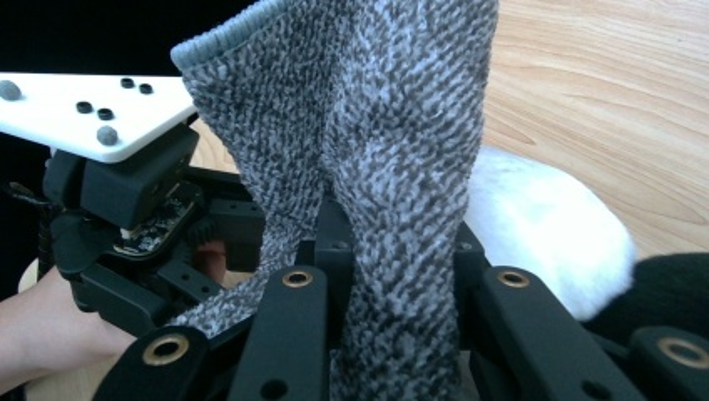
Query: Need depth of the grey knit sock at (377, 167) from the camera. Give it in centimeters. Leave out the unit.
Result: 7.6
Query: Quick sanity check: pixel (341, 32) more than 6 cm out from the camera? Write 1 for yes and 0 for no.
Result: 1
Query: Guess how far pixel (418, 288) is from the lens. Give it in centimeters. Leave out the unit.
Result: 7.0
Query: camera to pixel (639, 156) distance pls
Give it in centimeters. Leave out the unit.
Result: 21.8
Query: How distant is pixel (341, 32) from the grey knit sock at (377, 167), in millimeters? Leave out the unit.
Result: 36
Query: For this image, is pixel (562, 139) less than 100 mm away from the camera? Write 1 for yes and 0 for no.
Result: 0
